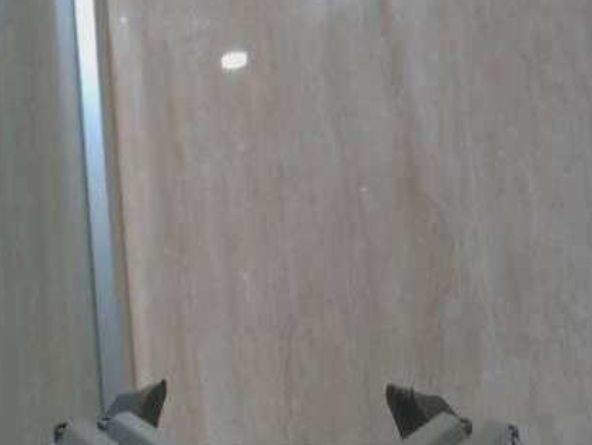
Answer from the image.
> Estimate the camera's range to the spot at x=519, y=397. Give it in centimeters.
Somewhere near 55.7 cm.
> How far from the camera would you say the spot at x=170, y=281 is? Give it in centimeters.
Around 53.9 cm.
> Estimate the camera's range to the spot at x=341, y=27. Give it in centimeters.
Maybe 60.5 cm.
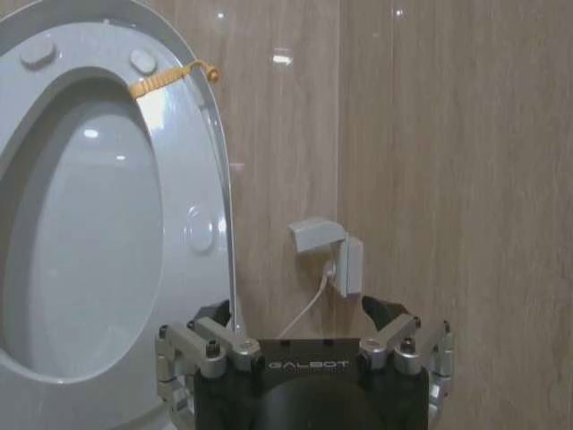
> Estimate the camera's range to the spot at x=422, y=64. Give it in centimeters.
Somewhere near 52.2 cm.
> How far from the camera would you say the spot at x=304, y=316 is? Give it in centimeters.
Around 73.3 cm.
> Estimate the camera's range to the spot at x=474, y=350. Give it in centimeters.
Maybe 42.4 cm.
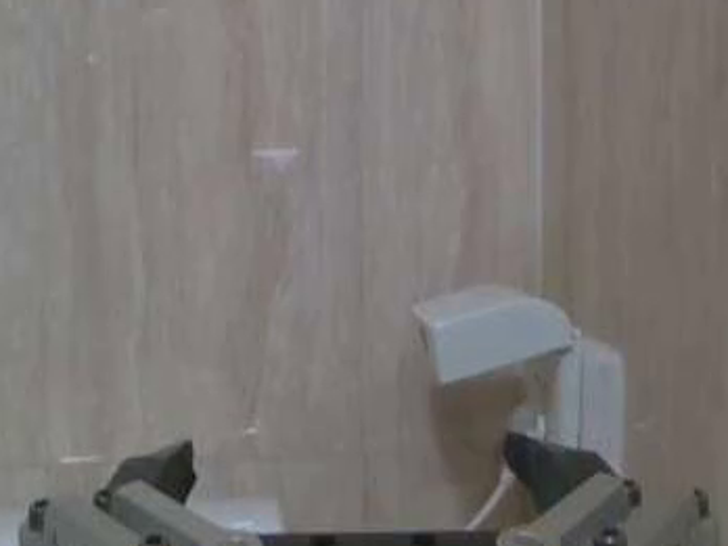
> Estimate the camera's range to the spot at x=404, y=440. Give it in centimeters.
Somewhere near 63.7 cm.
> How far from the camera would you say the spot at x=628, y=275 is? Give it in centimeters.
Around 54.4 cm.
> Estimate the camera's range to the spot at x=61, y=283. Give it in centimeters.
Maybe 59.5 cm.
